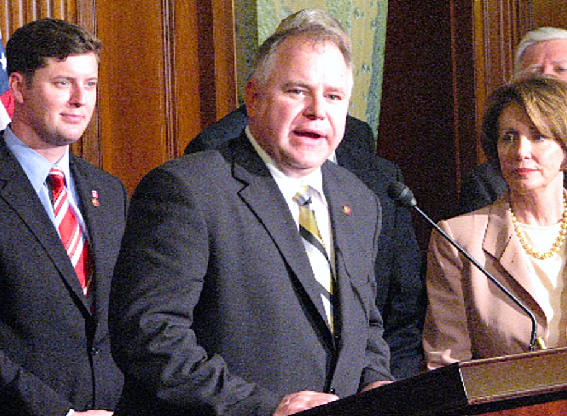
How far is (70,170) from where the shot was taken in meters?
5.54

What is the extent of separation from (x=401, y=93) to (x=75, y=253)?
374cm

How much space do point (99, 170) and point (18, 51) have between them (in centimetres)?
46

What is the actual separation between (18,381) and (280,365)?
1160 mm

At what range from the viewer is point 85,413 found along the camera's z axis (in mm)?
4792

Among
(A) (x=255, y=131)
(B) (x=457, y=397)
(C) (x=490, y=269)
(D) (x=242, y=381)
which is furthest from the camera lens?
(C) (x=490, y=269)

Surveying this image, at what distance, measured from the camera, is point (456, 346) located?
5.34 m

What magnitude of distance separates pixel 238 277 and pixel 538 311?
171 cm

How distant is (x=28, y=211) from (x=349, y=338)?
1435mm

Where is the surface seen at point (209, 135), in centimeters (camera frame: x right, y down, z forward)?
(-22, -22, 566)

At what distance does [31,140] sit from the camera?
5408 millimetres

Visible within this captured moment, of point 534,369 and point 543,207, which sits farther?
point 543,207

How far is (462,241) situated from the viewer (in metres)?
5.56

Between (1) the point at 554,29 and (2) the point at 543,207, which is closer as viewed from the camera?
(2) the point at 543,207

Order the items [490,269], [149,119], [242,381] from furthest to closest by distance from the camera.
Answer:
[149,119], [490,269], [242,381]

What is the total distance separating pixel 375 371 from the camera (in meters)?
4.15

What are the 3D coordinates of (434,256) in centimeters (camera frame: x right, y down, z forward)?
(44, 14, 556)

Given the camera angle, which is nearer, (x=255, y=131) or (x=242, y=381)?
(x=242, y=381)

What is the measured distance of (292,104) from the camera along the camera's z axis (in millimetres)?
4007

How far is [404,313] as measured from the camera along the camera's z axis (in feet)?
19.8

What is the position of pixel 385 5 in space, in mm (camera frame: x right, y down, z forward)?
(451, -894, 8376)

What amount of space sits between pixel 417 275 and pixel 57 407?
1824mm

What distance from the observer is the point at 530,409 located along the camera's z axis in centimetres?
299
